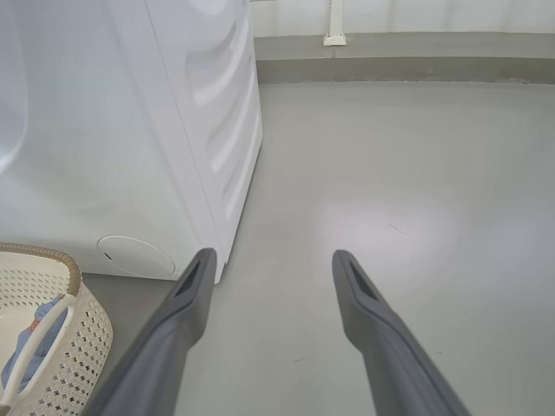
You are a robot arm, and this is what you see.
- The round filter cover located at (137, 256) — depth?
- 38.3 cm
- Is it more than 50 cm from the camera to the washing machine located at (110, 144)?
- No
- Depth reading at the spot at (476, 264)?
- 44.0 cm
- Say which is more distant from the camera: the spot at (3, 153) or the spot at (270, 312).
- The spot at (270, 312)
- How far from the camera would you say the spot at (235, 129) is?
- 45.7 cm
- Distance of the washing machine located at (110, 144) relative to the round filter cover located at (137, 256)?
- 18.7 cm
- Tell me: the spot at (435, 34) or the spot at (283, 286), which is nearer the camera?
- The spot at (283, 286)
